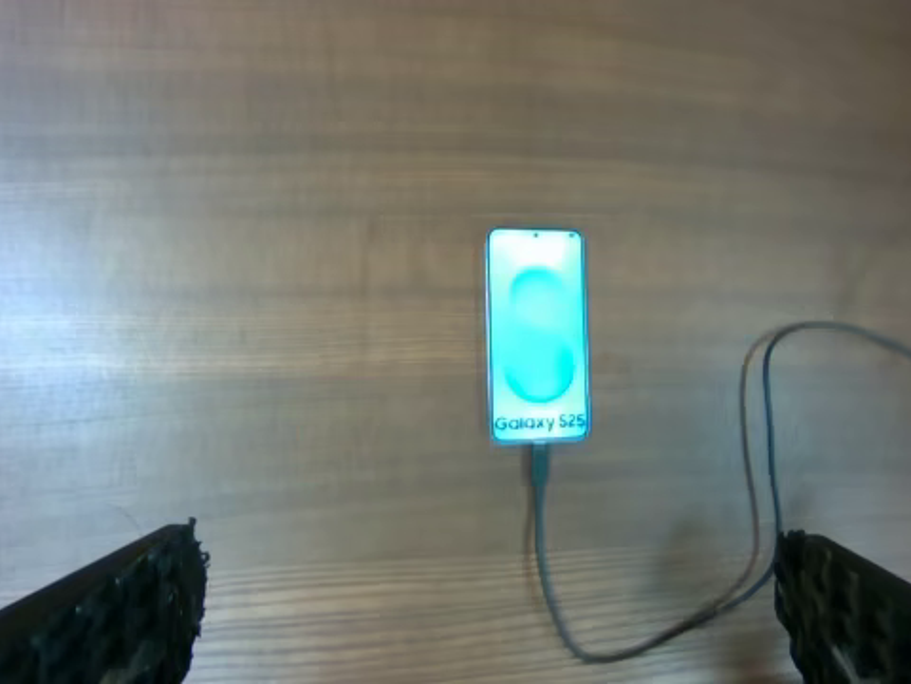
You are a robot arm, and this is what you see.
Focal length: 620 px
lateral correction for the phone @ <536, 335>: right
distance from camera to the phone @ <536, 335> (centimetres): 43
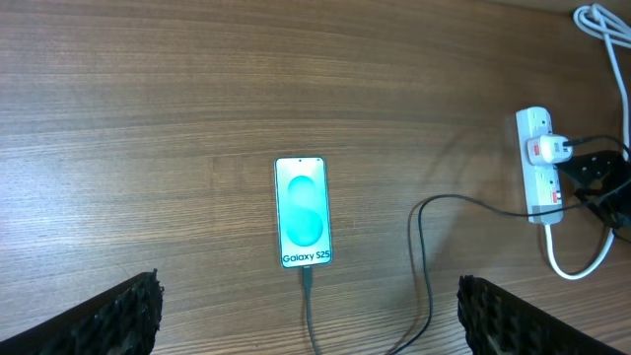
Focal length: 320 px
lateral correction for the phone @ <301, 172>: left
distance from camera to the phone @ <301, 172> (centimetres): 44
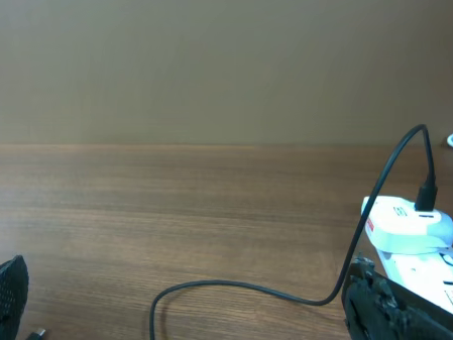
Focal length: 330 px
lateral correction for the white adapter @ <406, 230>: right
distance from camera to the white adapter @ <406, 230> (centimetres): 30
